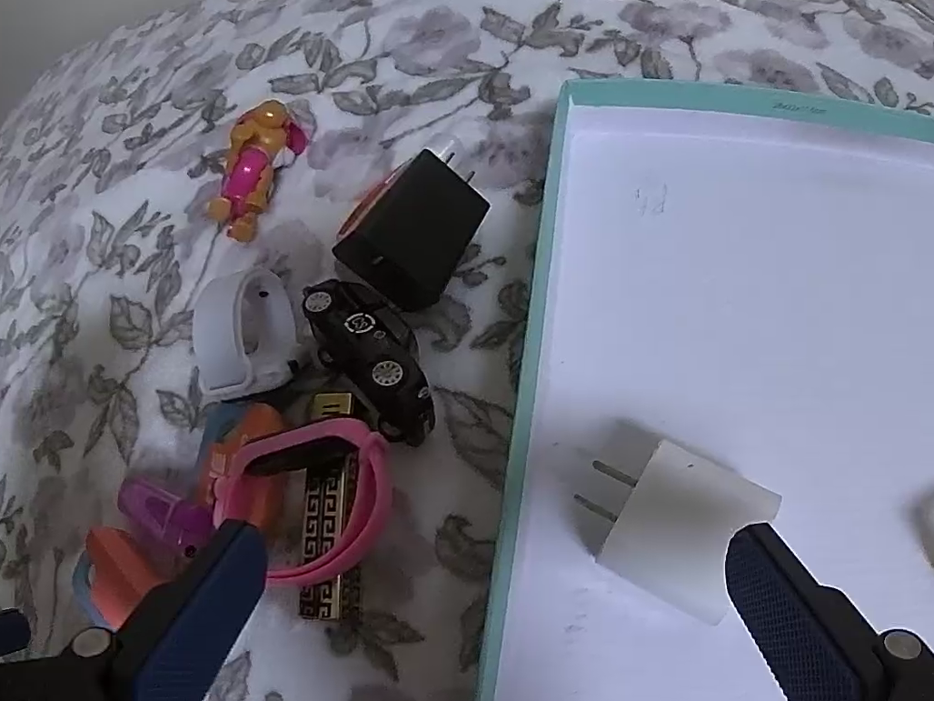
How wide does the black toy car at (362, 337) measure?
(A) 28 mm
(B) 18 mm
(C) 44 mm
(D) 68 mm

(A)

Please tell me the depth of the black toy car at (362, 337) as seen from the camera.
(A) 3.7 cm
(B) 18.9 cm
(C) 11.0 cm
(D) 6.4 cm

(B)

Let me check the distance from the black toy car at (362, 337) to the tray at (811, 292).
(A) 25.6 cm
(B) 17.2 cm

(B)

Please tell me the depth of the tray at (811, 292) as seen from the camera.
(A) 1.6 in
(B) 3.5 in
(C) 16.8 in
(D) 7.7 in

(D)

